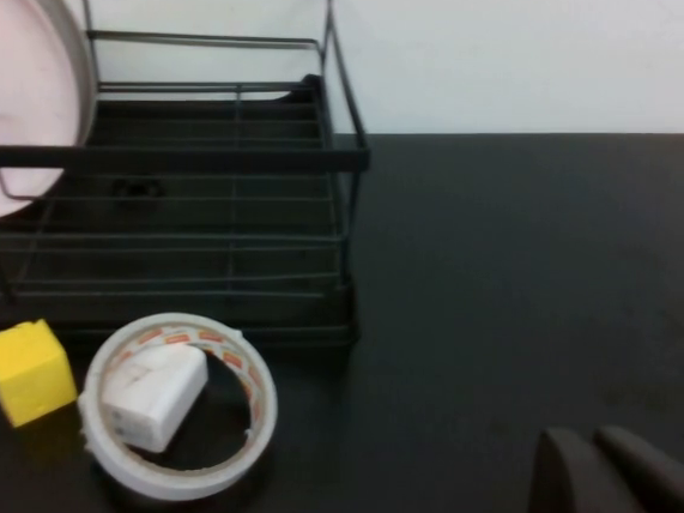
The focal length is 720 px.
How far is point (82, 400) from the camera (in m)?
0.357
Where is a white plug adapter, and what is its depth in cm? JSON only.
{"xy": [155, 394], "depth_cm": 37.5}
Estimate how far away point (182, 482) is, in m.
0.347
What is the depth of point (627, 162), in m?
0.641
